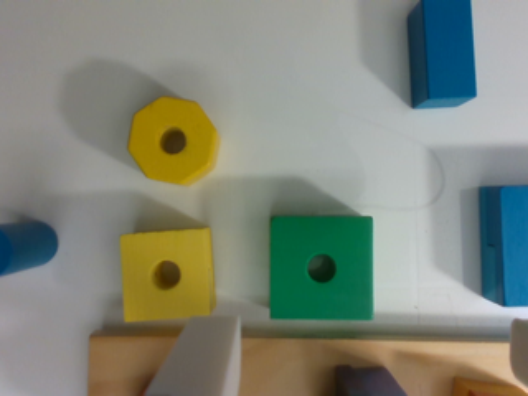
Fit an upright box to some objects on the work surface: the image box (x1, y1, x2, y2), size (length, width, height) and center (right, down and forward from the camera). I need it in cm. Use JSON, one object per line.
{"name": "yellow octagonal block", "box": [129, 97, 219, 185], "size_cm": [5.0, 4.8, 3.1], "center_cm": [-5.2, -3.3, 30.8]}
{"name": "yellow square block", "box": [120, 228, 216, 322], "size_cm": [5.1, 4.9, 3.1], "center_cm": [-5.6, 4.4, 30.6]}

